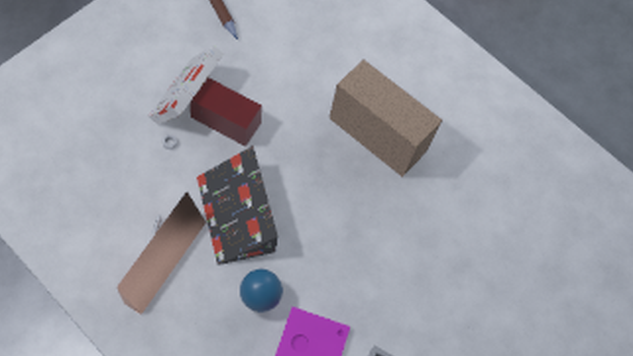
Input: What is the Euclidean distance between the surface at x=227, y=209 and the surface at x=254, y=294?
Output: about 13.7 centimeters
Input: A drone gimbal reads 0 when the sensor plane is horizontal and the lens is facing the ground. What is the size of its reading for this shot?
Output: about 26°
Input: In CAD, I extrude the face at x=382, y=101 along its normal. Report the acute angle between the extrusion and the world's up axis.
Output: about 0°
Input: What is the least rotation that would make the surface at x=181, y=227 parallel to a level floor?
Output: about 70°
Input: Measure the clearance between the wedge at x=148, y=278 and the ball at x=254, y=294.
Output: about 9.5 centimeters
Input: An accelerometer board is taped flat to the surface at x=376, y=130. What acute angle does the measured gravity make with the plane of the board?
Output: about 1°
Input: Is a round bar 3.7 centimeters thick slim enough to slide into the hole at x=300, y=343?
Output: no
